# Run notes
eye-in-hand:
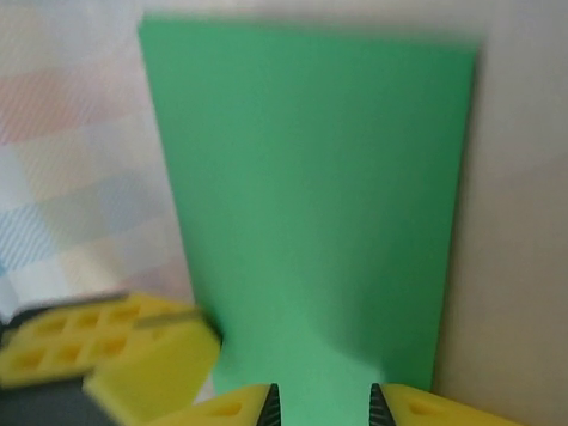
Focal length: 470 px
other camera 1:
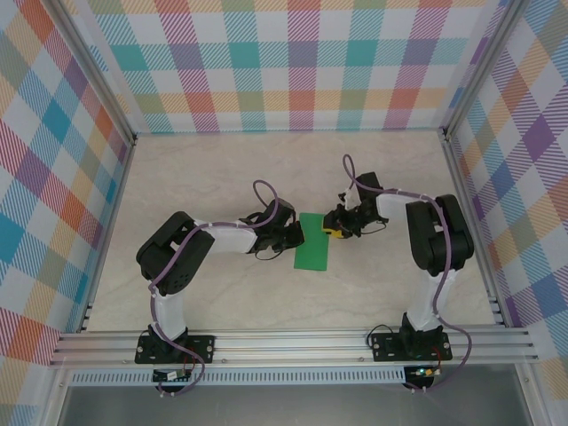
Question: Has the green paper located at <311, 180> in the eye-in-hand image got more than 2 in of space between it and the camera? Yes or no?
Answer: Yes.

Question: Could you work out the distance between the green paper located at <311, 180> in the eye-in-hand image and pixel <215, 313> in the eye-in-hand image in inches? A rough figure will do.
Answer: 3 in.

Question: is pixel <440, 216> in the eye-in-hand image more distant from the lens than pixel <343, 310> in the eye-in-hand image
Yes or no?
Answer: No.

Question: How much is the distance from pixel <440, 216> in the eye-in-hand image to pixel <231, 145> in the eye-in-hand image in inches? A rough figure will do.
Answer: 2 in.

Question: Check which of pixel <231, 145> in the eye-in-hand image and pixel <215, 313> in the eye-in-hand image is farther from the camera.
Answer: Pixel <215, 313> in the eye-in-hand image.

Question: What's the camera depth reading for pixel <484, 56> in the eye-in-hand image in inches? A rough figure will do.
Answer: 2 in.

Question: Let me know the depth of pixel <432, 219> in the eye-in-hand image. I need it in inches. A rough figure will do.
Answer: 3 in.

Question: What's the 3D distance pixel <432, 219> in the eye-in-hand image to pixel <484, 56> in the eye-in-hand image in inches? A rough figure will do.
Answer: 1 in.

